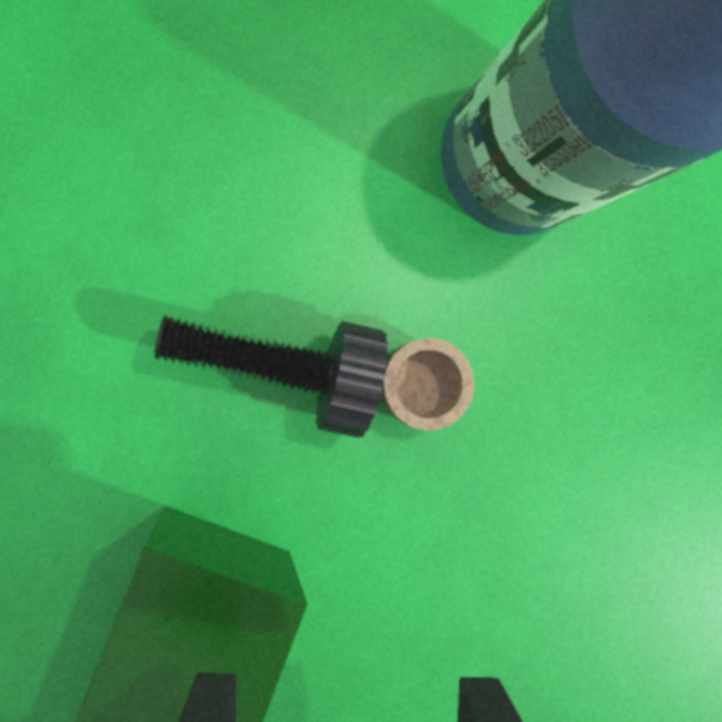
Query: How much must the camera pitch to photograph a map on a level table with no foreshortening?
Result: Approximately 11 deg
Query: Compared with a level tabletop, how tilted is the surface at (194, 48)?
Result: Approximately 0 deg
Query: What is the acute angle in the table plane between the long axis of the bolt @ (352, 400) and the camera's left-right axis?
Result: Approximately 12 deg
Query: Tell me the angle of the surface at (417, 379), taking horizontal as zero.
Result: Approximately 0 deg
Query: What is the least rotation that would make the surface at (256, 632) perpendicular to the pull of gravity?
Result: Approximately 0 deg
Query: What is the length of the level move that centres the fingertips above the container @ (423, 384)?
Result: Approximately 9 cm
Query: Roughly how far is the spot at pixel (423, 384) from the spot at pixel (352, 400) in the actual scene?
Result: Approximately 5 cm
